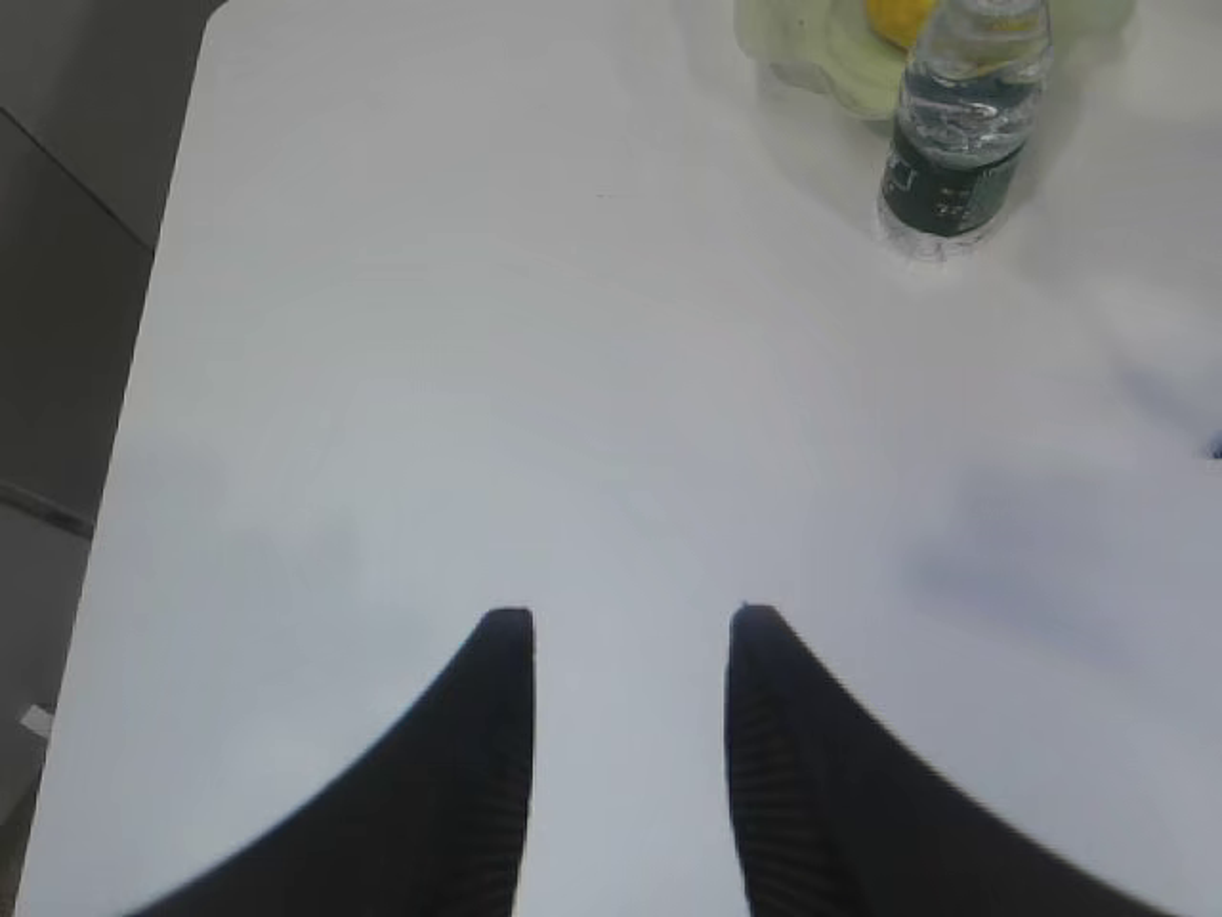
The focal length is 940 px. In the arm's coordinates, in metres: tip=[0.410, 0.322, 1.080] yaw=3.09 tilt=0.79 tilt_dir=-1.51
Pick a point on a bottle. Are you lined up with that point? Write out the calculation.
Bottle: pixel (978, 67)
Where the gripper would land if it went straight down: (697, 797)
Offset right in the picture ≈ 0.124 m
Offset up in the picture ≈ 0.273 m
Picture right, in the arm's axes = (cos(yaw), sin(yaw)) = (cos(3.09), sin(3.09)) = (-0.999, 0.052)
Picture up, in the arm's axes = (-sin(yaw), cos(yaw)) = (-0.052, -0.999)
Move = offset right × picture right + offset up × picture up = 0.124 × (-0.999, 0.052) + 0.273 × (-0.052, -0.999) = (-0.138, -0.266) m
New position = tip + move = (0.410, 0.322) + (-0.138, -0.266) = (0.272, 0.056) m
Distance to move = √((-0.138)² + (-0.266)²) = 0.300 m
Lined up (within 0.02 m)? 0.300 ≥ 0.02, so no
